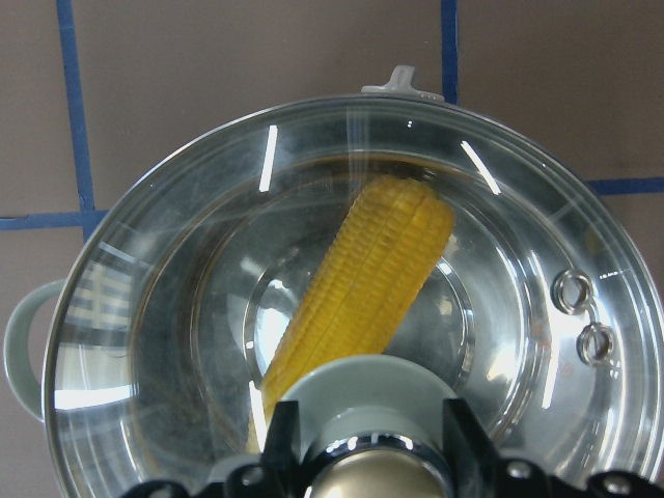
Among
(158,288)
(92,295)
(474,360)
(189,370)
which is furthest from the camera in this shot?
(474,360)

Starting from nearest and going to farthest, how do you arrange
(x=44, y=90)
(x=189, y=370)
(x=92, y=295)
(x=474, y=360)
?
(x=92, y=295)
(x=189, y=370)
(x=474, y=360)
(x=44, y=90)

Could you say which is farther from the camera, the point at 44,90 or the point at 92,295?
the point at 44,90

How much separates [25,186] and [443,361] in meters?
0.295

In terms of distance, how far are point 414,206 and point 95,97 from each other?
0.738 ft

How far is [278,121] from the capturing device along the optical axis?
182 mm

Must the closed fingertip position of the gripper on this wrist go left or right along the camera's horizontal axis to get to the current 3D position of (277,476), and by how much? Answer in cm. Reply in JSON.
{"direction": "left", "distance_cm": 2.5}

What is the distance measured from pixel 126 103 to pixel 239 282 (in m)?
0.147

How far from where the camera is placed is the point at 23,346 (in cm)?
20.9

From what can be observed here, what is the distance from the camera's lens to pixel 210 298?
0.247 metres

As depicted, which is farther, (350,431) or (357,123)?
(357,123)

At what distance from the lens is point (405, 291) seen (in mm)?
225

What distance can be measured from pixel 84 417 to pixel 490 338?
8.21 inches

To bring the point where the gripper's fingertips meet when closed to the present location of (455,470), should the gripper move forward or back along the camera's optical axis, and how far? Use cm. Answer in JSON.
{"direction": "back", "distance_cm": 1.8}

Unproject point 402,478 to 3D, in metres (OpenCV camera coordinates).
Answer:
(0.017, 0.061, 0.125)

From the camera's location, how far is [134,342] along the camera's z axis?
0.668ft

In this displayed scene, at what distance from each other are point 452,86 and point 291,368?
0.198 m

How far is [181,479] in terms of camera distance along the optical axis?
22.3 centimetres

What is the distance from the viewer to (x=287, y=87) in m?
0.304

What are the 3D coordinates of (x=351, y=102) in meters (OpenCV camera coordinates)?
(0.005, -0.054, 0.182)

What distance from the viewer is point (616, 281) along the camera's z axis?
189 millimetres

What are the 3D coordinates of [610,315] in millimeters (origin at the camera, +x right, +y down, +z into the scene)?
(113, 29, 198)

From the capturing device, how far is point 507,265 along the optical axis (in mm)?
250

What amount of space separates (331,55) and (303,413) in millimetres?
229

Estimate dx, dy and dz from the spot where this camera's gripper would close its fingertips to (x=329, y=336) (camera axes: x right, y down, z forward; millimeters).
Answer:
(-15, -17, 67)

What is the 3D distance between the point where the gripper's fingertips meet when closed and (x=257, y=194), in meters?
0.104
